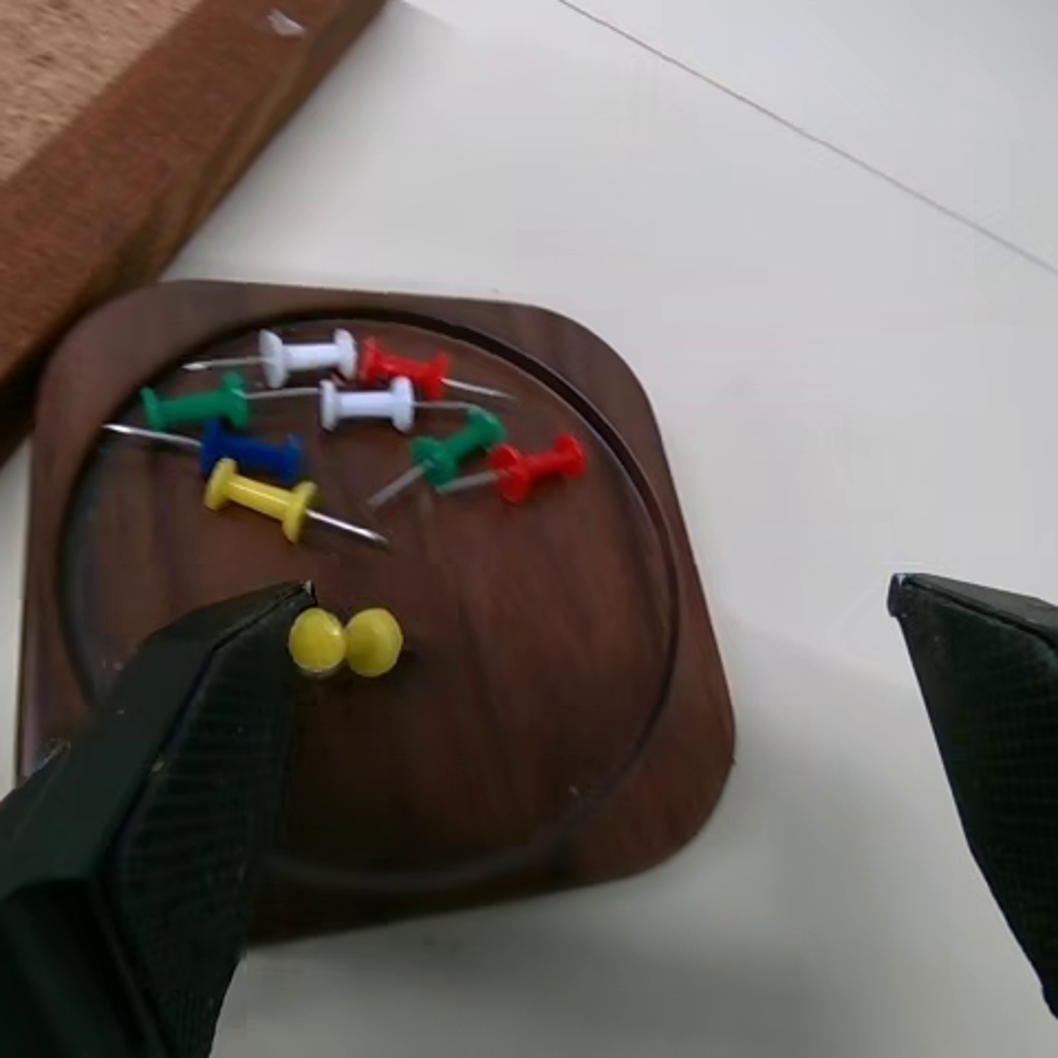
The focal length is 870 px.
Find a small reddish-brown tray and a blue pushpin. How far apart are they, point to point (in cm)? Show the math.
Small reddish-brown tray: pixel (545, 743), depth: about 12.1 cm
Blue pushpin: pixel (256, 457), depth: about 12.1 cm
Offset across the image: about 5.7 cm
Depth offset = 12.1 - 12.1 = 0.0 cm
Total distance = sqrt(offset across the image^2 + depth offset^2) = sqrt(5.7^2 + 0.0^2) = 5.7 cm
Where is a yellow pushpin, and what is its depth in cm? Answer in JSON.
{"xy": [375, 633], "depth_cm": 11.5}
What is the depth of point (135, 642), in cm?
10.8
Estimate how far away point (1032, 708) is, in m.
0.074
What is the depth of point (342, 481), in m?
0.128
